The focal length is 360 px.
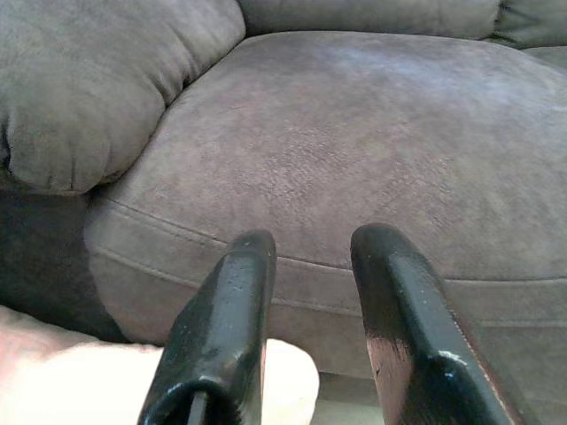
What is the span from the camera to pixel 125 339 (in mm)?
355

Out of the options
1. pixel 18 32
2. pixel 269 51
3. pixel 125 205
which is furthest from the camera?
pixel 269 51

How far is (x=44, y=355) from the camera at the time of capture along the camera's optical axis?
1.017ft

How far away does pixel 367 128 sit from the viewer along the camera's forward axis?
0.305 m

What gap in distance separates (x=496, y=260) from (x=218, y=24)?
453mm

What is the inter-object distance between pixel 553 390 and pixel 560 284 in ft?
0.463

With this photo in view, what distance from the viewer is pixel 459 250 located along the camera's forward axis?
0.856ft

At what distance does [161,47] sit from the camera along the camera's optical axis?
1.122 ft

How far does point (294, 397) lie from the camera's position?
27.5cm

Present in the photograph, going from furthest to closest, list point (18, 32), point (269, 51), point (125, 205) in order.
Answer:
point (269, 51) → point (125, 205) → point (18, 32)

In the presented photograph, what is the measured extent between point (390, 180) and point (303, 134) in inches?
3.21

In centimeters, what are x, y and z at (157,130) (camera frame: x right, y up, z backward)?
(-11.2, 6.7, -31.7)

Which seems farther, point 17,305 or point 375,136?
point 17,305

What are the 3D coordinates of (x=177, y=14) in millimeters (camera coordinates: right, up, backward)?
(-118, 214, -399)

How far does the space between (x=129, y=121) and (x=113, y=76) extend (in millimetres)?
34

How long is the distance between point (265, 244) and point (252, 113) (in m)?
0.255

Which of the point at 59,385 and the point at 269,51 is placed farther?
the point at 269,51

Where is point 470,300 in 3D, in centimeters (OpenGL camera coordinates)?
(14.2, -7.2, -26.8)

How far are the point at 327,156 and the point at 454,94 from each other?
0.159m

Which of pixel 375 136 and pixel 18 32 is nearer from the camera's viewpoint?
pixel 18 32

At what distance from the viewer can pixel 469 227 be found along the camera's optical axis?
0.263 meters

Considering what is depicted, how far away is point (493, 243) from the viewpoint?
261 mm

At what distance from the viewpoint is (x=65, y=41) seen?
0.796 ft
